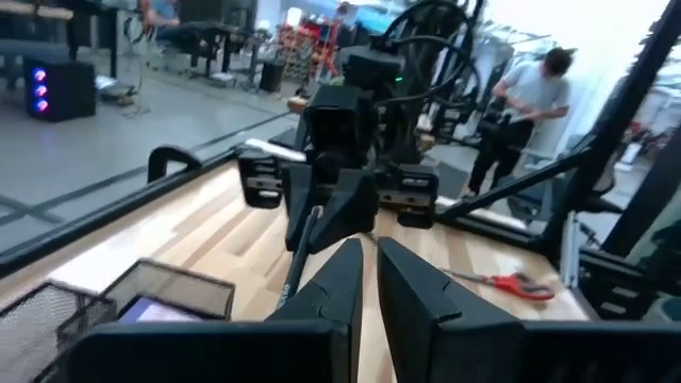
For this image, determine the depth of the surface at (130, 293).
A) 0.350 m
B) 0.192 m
A
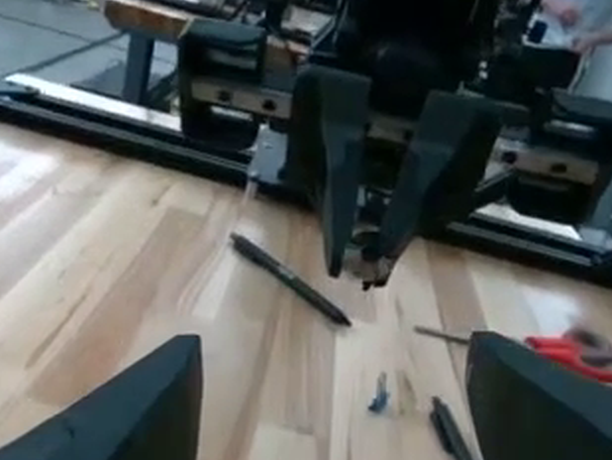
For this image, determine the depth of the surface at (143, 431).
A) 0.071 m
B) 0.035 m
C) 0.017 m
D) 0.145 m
A
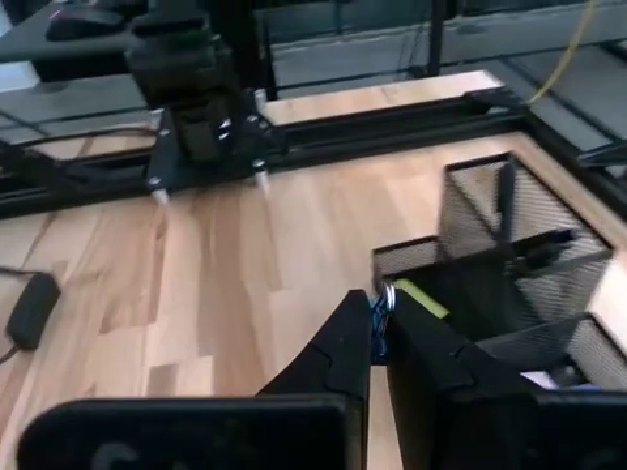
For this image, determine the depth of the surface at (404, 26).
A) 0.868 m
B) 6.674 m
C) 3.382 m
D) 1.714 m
C
